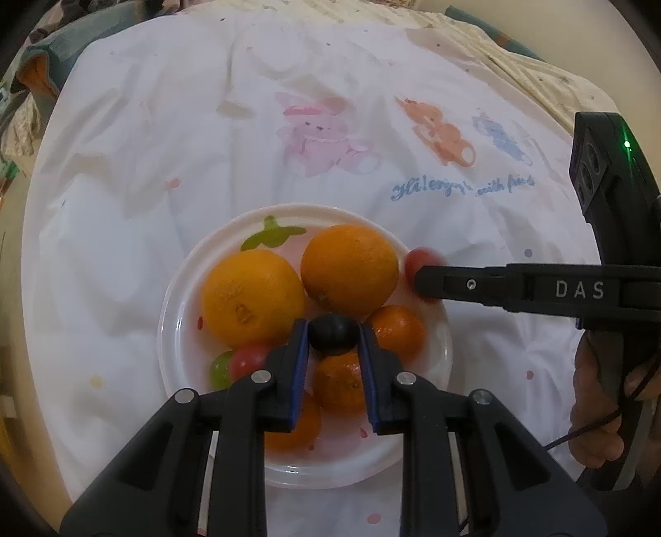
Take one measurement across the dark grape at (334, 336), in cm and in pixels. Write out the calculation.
Real size ≈ 1.9 cm
Opposite edges: (334, 314), (334, 355)
Apparent size = 355 - 314 = 41 px
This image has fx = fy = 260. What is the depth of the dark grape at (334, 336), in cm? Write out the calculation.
Depth = focal length × real size / apparent size = 260 × 1.9 / 41 = 12.0 cm
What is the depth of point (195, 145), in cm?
20.5
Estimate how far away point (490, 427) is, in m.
0.051
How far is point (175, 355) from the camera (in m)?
0.127
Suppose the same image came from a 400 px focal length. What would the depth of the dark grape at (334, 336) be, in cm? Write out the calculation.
Depth = focal length × real size / apparent size = 400 × 1.9 / 41 = 18.5 cm
